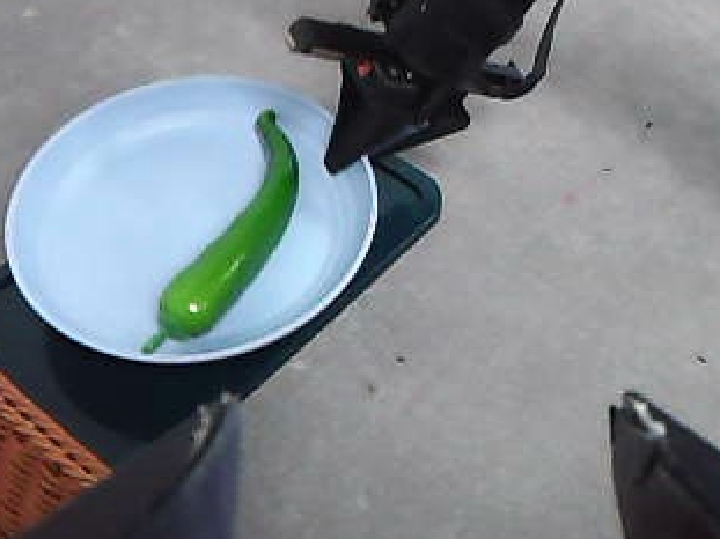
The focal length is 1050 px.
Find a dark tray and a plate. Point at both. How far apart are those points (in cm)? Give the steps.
Dark tray: pixel (116, 403), depth ≈ 54.4 cm
Plate: pixel (137, 183), depth ≈ 63.9 cm
Offset in the image plane ≈ 11.8 cm
Depth offset = 63.9 − 54.4 = 9.5 cm
Straight-line distance = √(offset in the image plane² + depth offset²) = √(11.8² + 9.5²) = 15.1 cm
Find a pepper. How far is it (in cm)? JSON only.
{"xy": [214, 281], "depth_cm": 56.6}
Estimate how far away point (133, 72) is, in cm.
71.7
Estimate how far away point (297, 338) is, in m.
0.57
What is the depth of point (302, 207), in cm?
62.8
